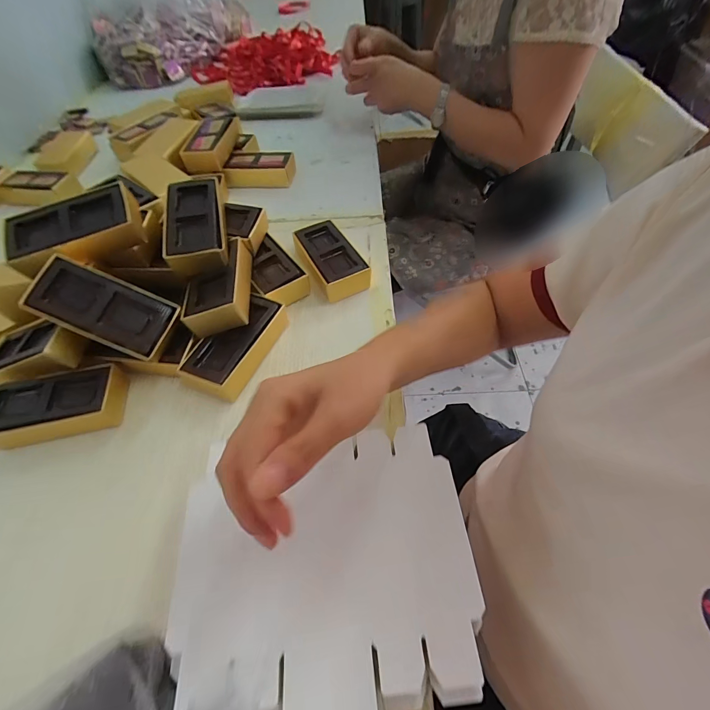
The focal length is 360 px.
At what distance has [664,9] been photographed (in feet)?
5.452

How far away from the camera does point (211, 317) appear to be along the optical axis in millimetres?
347

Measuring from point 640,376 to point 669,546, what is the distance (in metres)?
0.082

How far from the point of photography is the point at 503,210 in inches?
29.36

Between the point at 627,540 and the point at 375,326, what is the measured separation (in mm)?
288

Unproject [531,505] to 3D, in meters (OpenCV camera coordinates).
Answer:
(0.122, 0.104, 0.248)

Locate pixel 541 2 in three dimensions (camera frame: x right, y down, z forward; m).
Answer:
(0.248, -0.469, 0.480)

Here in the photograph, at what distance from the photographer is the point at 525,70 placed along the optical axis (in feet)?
1.734

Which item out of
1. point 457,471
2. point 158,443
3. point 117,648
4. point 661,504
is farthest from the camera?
point 457,471

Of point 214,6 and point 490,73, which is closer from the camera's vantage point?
point 490,73

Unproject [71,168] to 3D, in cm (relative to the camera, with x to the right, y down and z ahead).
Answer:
(-60.0, -39.4, 76.4)

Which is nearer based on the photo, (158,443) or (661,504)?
(661,504)

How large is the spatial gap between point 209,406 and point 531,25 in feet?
2.129

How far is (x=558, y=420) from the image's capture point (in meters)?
0.234

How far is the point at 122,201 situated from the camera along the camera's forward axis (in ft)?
1.186

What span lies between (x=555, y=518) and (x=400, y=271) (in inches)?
25.00

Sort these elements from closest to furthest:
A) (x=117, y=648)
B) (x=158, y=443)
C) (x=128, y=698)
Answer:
(x=128, y=698) < (x=117, y=648) < (x=158, y=443)

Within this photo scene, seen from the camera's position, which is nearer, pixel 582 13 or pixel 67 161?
pixel 582 13

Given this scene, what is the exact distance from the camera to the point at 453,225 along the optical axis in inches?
31.08

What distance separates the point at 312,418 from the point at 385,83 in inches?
26.91

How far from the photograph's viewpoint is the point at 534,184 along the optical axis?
0.725 meters

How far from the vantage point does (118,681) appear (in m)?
0.198

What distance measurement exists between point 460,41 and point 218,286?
643mm
